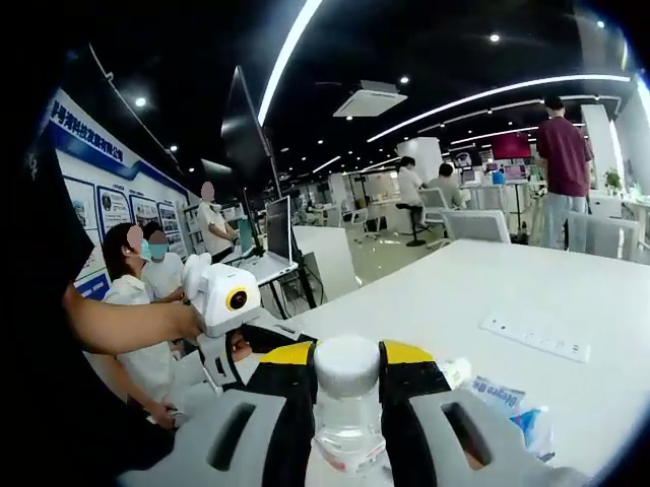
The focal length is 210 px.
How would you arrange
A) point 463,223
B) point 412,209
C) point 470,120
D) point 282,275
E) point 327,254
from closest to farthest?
point 282,275
point 463,223
point 327,254
point 412,209
point 470,120

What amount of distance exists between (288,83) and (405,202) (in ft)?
8.573

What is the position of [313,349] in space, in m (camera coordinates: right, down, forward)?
(-0.016, 0.053, 0.103)

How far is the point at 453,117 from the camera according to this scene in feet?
13.634

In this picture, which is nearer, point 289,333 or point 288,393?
point 288,393

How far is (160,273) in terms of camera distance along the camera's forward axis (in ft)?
3.909

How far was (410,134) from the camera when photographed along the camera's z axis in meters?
5.233

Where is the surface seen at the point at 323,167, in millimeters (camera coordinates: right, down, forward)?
(-546, -2196, 5589)

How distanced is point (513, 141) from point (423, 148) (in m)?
3.008

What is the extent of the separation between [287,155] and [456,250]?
5.414 m

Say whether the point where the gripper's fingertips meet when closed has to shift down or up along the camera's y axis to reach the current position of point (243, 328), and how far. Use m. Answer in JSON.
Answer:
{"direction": "down", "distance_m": 0.038}

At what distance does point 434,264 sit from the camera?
0.845 m

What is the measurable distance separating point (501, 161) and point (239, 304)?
3480 millimetres

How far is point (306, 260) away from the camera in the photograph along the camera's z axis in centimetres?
223.4

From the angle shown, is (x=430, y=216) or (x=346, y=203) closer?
(x=430, y=216)

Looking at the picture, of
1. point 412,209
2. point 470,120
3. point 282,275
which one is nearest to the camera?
point 282,275

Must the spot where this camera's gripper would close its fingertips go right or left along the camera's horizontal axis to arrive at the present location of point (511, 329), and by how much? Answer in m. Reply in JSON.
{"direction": "right", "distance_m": 0.376}

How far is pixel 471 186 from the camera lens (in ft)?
9.532

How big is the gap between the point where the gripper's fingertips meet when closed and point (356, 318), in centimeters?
50.3

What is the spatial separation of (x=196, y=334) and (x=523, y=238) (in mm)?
3402

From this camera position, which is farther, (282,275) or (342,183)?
(342,183)

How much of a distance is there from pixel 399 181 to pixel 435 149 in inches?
97.38

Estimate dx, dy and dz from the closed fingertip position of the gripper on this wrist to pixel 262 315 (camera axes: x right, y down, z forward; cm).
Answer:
(-11.3, 2.9, 12.1)

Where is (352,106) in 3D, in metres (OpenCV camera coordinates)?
(0.154, -2.335, 2.978)

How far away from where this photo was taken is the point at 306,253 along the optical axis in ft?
6.873

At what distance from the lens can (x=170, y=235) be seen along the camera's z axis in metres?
2.891

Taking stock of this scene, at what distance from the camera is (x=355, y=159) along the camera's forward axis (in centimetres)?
562.7
